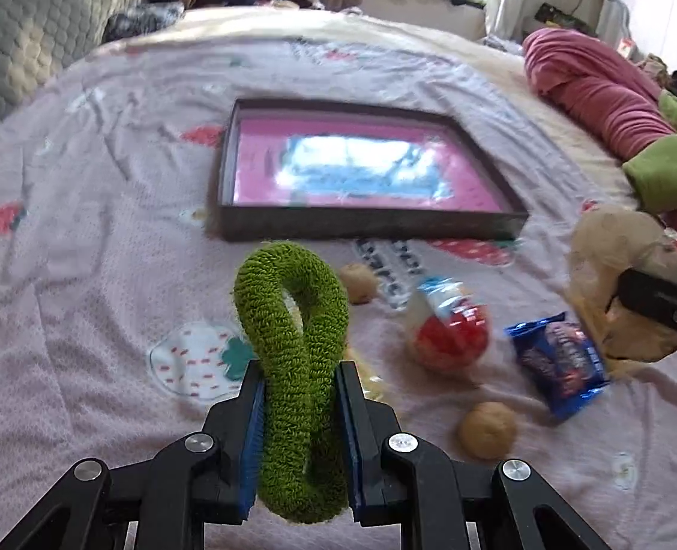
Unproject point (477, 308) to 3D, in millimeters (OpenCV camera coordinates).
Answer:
(83, 20, 210)

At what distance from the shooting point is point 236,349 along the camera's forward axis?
0.22m

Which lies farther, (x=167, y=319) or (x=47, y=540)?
(x=167, y=319)

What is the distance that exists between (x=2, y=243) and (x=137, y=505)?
32.5 cm

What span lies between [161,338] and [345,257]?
0.16 metres

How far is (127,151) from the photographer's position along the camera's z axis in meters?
0.36

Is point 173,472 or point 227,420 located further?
point 227,420

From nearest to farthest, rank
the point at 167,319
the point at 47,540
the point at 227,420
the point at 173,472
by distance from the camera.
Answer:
the point at 47,540
the point at 173,472
the point at 227,420
the point at 167,319

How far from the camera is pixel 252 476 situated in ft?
0.27

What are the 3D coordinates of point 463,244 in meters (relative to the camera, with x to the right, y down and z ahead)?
(0.120, -0.029, 0.340)

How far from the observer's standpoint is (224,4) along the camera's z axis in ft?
4.47

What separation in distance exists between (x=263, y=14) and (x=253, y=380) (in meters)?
1.53

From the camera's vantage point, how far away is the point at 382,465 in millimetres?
77

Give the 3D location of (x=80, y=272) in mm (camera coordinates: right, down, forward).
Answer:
(-197, -2, 235)

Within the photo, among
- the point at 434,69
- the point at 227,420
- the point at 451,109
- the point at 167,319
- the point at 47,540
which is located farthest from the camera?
the point at 434,69

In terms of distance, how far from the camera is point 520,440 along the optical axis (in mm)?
197

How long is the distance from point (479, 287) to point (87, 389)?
0.978 ft

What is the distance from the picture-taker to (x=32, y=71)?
0.52 meters

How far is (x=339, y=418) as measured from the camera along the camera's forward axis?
10.0cm

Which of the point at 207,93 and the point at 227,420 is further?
the point at 207,93

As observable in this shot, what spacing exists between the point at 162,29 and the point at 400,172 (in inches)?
42.74

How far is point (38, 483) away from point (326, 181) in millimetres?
355

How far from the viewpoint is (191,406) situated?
188 millimetres
